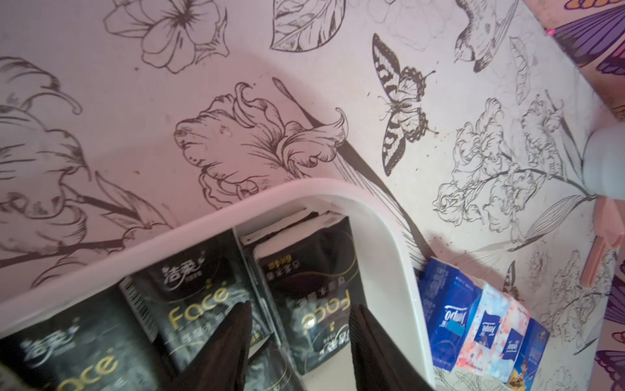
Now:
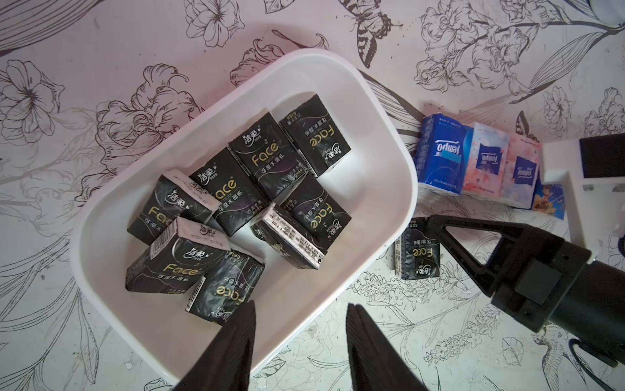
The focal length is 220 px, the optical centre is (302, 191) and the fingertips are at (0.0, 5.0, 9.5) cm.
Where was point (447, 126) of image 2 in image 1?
[461, 288]
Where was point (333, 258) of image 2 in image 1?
out of view
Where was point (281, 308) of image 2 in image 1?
out of view
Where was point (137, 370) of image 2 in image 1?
out of view
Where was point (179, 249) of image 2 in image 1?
out of view
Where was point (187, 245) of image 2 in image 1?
out of view
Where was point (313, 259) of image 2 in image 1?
out of view
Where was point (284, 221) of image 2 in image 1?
out of view
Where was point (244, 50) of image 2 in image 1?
[216, 94]
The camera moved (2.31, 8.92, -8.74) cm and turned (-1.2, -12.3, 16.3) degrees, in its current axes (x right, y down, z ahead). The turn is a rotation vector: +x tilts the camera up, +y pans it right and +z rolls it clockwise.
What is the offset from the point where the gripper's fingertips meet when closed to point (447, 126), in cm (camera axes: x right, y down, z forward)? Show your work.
Same point in image 1: (461, 288)
Lens distortion: small
Corrected for the turn = (461, 288) rotated by (1.2, 12.3, -16.3) degrees = (573, 237)
Parallax in x = 573 − 447 = 126 px
Pixels from centre = 573 − 302 = 271 px
Depth = (focal length × move right − pixels from centre × move ahead) / parallax = (220 × 2.31 − 271 × (-8.74)) / 126 = (508.2 − (-2368.54)) / 126 = 2876.74 / 126 = 22.8 cm
Right of the camera ≈ 15.1 cm
Down from the camera ≈ -6.4 cm
Offset = (right, down, depth) − fingertips = (15.1, -6.4, 22.8) − (0.0, 5.0, 9.5) = (15.1, -11.4, 13.3) cm
Would the fingertips close on that exact spot? no
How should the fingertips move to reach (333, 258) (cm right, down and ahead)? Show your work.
Same point in image 1: out of view, so can't triangulate
Depth by eye ≈ 20.6 cm
Right of the camera ≈ 2.9 cm
Down from the camera ≈ 5.9 cm
Offset = (right, down, depth) − fingertips = (2.9, 5.9, 20.6) − (0.0, 5.0, 9.5) = (2.9, 0.9, 11.1) cm
Would the fingertips close on that exact spot? no
